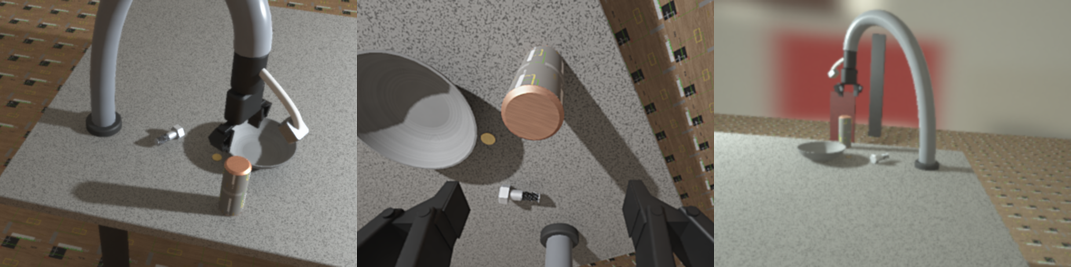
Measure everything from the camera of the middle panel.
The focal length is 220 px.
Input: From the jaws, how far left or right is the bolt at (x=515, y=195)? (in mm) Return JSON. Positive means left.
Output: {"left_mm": 78}
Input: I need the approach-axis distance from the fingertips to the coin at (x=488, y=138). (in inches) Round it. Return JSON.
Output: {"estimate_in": 8}
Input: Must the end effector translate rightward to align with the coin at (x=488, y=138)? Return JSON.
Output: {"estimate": false}
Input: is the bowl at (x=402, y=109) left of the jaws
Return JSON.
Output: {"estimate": true}
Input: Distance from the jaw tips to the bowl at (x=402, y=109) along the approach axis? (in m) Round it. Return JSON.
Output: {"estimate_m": 0.21}
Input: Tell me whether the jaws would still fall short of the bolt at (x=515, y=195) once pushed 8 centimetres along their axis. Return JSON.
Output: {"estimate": true}
